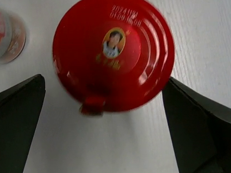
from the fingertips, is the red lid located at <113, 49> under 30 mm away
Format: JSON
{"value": false}
